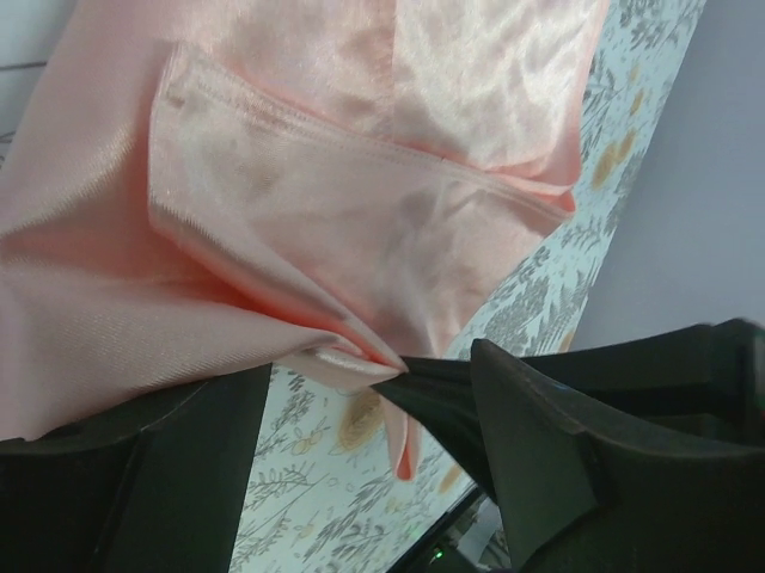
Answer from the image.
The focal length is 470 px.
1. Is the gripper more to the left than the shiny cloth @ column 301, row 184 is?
no
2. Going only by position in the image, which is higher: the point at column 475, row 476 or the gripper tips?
the gripper tips
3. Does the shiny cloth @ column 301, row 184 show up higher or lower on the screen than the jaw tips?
higher
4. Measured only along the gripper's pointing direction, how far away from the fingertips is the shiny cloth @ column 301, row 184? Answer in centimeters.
about 4.2 centimeters
